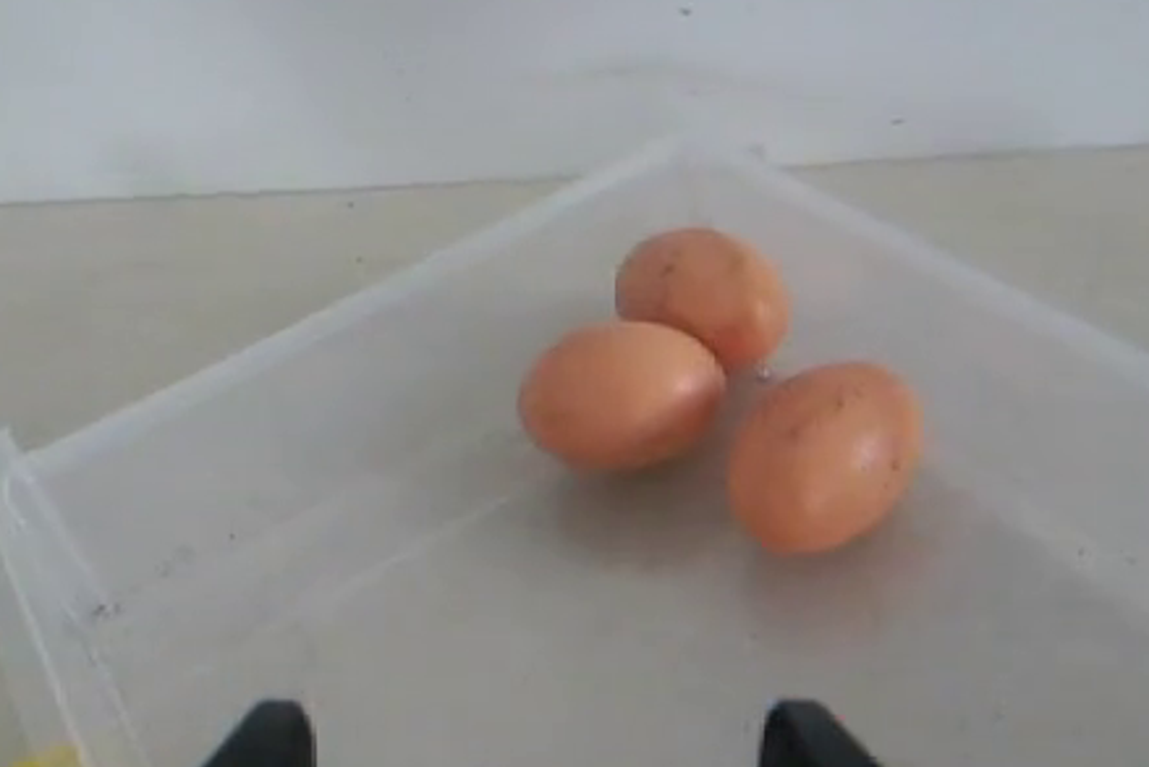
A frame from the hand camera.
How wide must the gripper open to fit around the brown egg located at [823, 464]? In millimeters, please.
Best guess: 44mm.
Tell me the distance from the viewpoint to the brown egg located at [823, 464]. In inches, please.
It's roughly 12.2in from the lens.
